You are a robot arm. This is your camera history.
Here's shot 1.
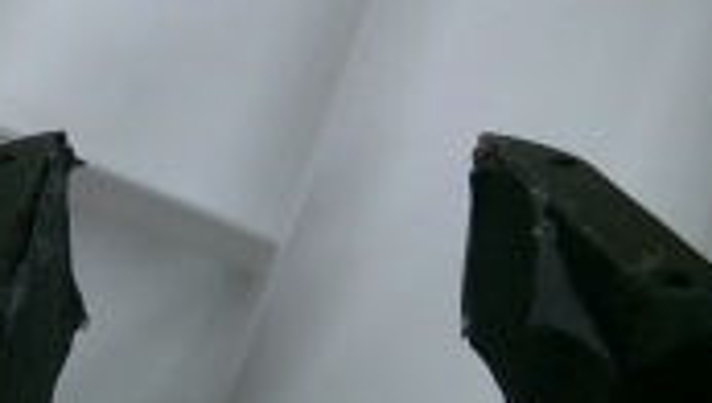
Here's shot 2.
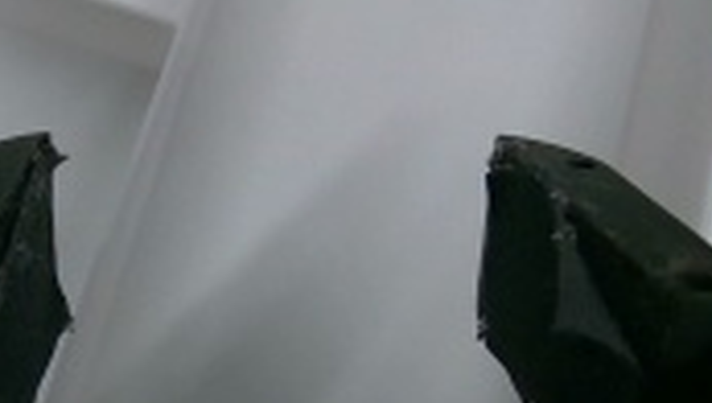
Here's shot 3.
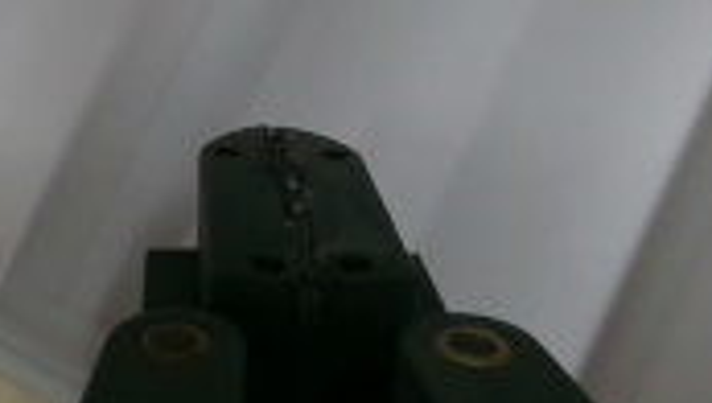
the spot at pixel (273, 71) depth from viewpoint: 14 cm.
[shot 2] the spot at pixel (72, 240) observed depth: 14 cm.
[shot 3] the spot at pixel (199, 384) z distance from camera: 7 cm.
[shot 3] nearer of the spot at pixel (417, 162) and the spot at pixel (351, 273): The spot at pixel (351, 273).
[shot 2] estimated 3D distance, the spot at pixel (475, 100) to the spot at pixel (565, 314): 8 cm.
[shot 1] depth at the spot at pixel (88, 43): 17 cm.
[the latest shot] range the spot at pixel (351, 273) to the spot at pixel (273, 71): 6 cm.
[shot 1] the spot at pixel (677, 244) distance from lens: 9 cm.
